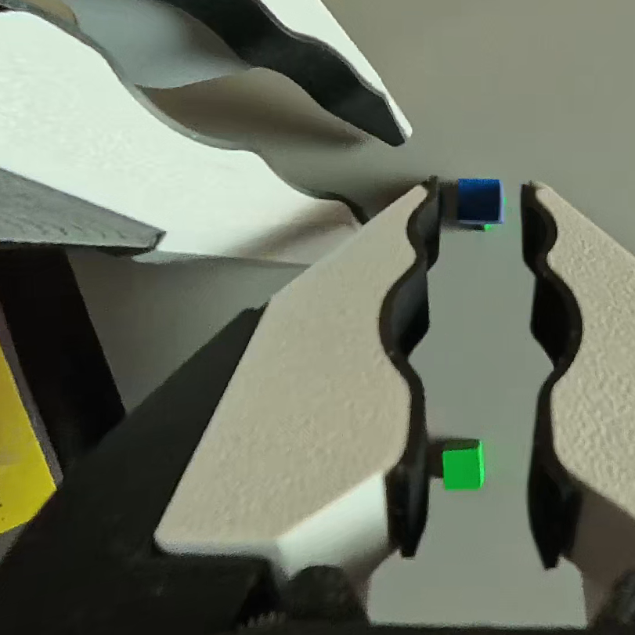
- which nearer point (550,153) vs point (16,168): point (16,168)
- point (504,203) z-depth: 6.6 inches
- farther item, point (449,468) vs point (277,63): point (449,468)
- depth of point (308,597): 2.5 inches
- point (158,604) depth value: 2.7 inches
